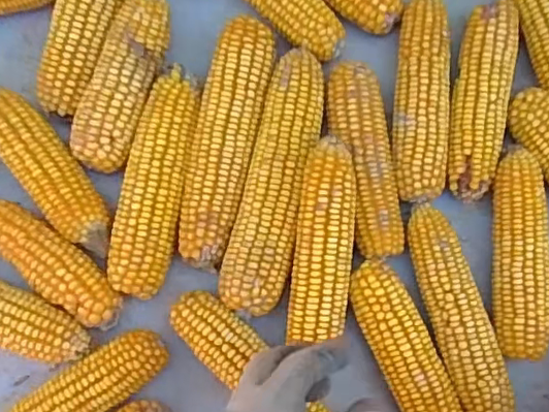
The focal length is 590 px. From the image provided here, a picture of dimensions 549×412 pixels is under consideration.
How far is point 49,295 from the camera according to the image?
18.31 inches

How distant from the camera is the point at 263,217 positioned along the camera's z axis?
0.452 metres

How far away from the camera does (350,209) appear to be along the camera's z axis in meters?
0.441

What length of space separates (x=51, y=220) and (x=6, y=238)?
0.110ft

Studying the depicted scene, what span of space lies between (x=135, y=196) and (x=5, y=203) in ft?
0.338

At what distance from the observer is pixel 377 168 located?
46.0cm

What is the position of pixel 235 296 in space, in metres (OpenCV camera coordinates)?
(-0.026, 0.069, 0.443)

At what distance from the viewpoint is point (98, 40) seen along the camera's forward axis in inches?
20.09

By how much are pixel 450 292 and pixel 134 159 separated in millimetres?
261

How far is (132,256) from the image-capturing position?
458 millimetres

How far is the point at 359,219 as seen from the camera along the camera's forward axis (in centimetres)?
45.7

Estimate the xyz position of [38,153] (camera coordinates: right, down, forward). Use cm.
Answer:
(-17.3, -3.6, 48.4)

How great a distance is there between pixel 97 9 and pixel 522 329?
41.4cm

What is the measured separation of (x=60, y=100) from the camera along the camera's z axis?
504 millimetres

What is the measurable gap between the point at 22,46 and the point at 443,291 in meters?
0.413

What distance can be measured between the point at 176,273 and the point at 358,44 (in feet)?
0.826

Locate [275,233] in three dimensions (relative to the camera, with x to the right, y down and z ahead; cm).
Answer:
(0.3, 2.2, 45.0)

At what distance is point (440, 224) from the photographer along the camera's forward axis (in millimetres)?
453
